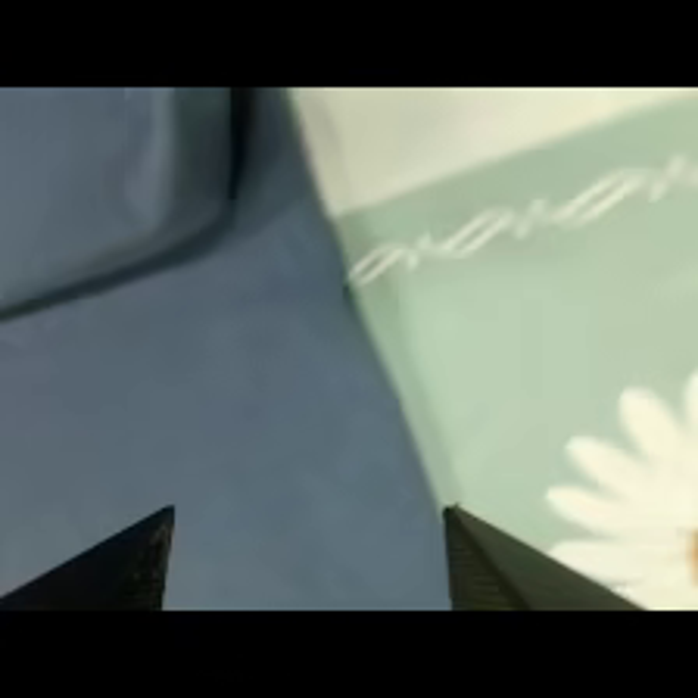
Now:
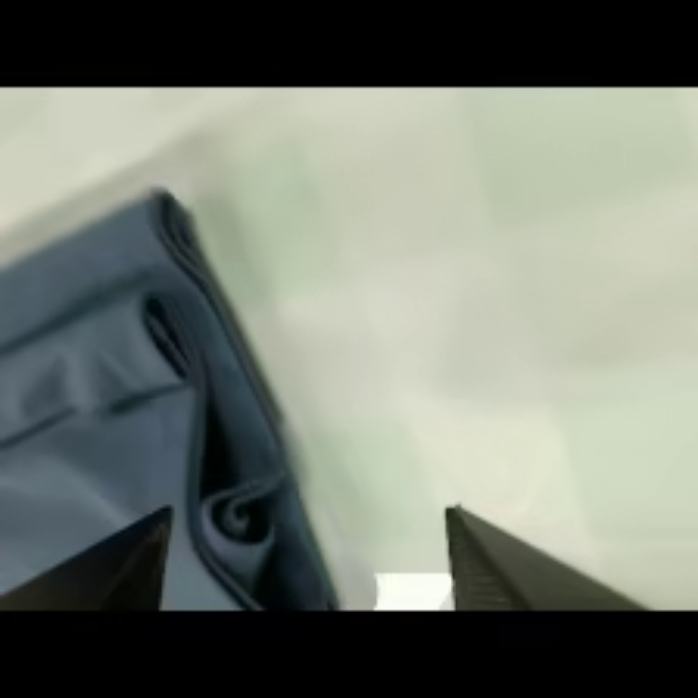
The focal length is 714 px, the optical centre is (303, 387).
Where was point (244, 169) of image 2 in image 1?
out of view
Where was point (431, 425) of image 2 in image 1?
out of view
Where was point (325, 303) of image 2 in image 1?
out of view
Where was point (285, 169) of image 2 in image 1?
out of view
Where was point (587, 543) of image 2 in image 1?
out of view
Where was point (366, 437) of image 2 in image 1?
out of view
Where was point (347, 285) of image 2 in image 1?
out of view
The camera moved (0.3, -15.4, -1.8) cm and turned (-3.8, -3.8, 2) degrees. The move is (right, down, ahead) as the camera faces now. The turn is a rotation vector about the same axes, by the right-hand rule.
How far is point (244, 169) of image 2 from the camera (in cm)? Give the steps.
In image 1: out of view, so can't triangulate
Estimated depth ≈ 20.2 cm
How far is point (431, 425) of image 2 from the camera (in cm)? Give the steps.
In image 1: out of view, so can't triangulate
Estimated depth ≈ 20.6 cm
